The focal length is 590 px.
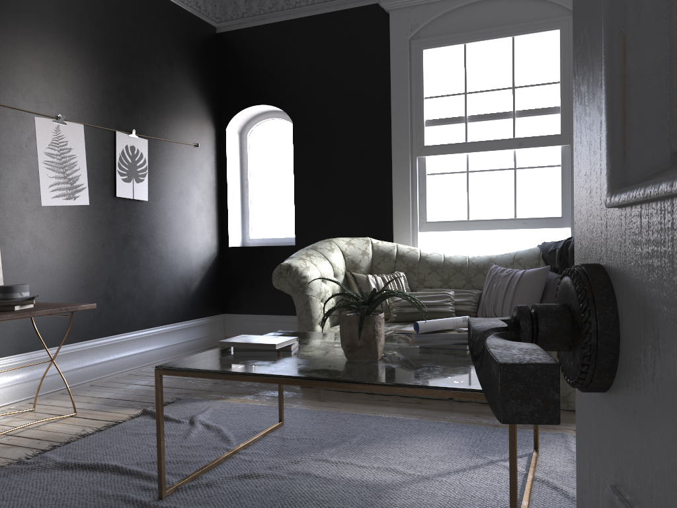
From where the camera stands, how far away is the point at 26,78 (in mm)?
4273

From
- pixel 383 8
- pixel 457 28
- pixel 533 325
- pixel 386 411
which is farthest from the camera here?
pixel 383 8

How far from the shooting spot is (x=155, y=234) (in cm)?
557

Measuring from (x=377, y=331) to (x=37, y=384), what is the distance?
3.06m

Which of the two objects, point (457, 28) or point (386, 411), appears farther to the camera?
point (457, 28)

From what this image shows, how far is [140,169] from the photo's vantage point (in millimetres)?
5361

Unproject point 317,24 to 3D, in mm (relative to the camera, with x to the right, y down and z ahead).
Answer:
(-216, -2492, 6067)

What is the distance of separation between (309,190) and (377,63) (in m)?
1.44

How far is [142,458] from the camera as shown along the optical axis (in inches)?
116

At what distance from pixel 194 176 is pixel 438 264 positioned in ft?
9.10

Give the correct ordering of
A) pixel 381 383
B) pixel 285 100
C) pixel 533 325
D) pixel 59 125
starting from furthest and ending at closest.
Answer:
pixel 285 100 → pixel 59 125 → pixel 381 383 → pixel 533 325

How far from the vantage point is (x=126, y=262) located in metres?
5.21

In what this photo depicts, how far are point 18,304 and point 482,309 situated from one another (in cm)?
322

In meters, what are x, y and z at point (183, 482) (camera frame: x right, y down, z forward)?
(-0.68, 0.95, 2.58)

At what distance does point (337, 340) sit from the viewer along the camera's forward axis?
3008 mm

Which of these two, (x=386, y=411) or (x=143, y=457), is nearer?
(x=143, y=457)

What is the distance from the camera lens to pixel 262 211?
6778mm

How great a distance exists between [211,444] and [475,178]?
139 inches

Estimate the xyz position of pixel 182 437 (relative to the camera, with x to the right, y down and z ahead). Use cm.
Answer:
(-87, 95, 326)

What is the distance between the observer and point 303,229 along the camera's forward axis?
621 centimetres

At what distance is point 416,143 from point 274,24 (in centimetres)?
211

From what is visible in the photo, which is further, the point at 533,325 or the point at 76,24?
the point at 76,24

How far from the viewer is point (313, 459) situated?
2874mm
